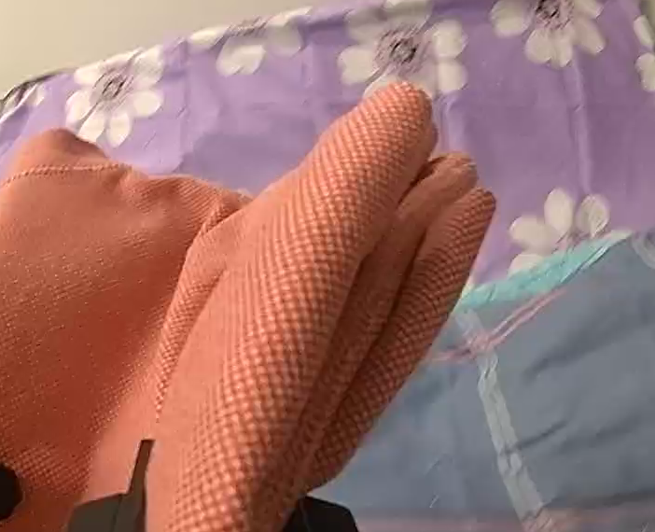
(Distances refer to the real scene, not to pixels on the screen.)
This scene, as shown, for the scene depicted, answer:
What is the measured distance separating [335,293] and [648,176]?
1063 mm

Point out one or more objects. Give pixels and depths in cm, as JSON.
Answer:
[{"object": "bed", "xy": [629, 370], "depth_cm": 55.7}]

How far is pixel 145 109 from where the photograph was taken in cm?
107.6

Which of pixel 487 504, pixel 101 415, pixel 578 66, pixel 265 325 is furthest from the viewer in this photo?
pixel 578 66

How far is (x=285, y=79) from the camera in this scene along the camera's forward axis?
1042 millimetres

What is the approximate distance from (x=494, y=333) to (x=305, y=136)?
0.515m

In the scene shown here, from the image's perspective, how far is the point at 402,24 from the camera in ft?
3.364

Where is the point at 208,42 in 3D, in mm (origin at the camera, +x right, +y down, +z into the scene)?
(-220, -449, 1069)

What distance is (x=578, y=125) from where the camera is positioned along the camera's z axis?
97.6cm

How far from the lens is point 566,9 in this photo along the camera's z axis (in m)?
0.988

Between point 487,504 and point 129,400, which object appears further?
point 487,504

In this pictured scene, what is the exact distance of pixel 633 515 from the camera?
1.311ft

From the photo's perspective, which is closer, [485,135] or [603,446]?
[603,446]

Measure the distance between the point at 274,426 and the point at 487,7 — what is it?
111.3cm

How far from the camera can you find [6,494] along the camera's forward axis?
0.405ft

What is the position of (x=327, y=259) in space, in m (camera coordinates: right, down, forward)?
(0.000, -0.001, 0.094)

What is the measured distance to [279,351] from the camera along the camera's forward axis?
87mm

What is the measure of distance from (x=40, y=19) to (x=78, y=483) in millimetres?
1317
